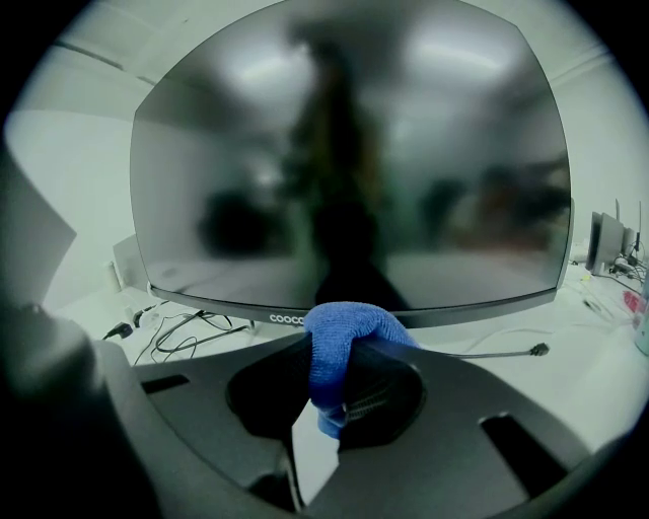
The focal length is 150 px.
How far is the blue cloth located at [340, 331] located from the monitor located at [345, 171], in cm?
9.6
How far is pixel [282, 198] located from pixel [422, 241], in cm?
9.8
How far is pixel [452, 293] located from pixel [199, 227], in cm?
23.5
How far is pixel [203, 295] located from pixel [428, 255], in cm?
21.7
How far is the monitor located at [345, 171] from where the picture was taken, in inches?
3.4
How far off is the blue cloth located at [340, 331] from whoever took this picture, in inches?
3.3
